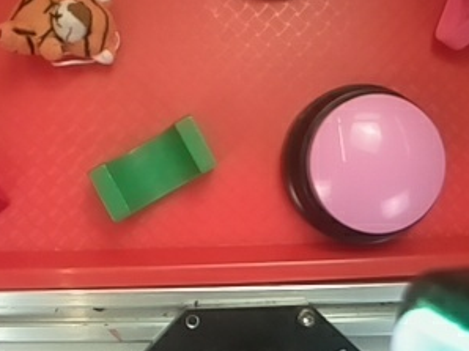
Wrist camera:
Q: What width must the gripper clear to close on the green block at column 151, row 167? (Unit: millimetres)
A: roughly 31 mm
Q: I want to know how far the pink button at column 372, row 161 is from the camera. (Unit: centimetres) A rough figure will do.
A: roughly 27 cm
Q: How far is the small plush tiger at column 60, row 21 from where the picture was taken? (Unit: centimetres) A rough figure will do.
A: roughly 26 cm
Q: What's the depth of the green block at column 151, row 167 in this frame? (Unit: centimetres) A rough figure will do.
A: roughly 28 cm
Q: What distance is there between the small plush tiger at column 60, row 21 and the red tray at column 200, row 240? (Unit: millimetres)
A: roughly 138 mm
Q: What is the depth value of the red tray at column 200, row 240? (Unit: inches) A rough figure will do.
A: roughly 12 in
